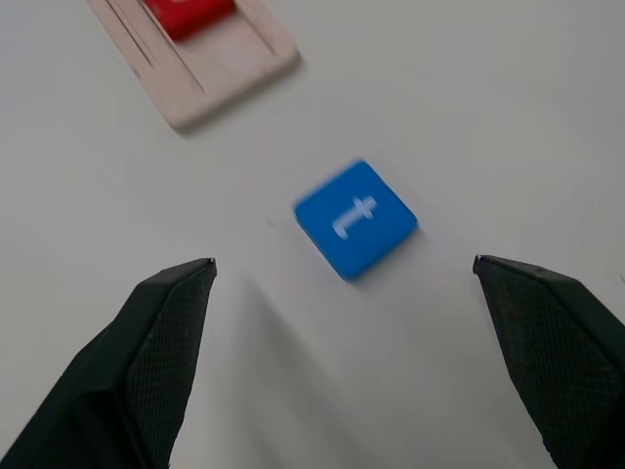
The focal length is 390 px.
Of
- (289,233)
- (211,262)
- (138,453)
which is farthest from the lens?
(289,233)

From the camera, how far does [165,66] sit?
0.172m

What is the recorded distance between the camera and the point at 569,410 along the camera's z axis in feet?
0.214

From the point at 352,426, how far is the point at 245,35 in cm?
16.6

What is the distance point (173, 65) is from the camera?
0.172 m

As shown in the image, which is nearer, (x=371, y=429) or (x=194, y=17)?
(x=371, y=429)

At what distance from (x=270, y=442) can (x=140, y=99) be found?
5.81 inches

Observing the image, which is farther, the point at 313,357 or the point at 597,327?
the point at 313,357

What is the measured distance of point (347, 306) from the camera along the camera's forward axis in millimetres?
128

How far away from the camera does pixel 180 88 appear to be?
0.168 m

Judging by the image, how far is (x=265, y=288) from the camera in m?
0.131

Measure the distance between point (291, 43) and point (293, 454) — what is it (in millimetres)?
163

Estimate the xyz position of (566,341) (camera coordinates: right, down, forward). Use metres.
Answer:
(0.046, 0.019, 0.067)

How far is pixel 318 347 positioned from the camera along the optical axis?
124 mm

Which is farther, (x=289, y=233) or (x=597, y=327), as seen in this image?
(x=289, y=233)

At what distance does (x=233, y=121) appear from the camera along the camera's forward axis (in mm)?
163

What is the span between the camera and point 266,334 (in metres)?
0.125

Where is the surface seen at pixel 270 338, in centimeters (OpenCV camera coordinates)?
(-1.2, 3.4, 12.5)

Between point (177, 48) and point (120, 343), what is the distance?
0.156m

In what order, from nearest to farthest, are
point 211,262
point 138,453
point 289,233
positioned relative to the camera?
point 138,453 → point 211,262 → point 289,233

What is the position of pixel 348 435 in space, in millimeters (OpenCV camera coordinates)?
(12, 60, 114)

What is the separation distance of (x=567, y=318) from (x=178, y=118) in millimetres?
153

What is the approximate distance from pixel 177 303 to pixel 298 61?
0.134 m
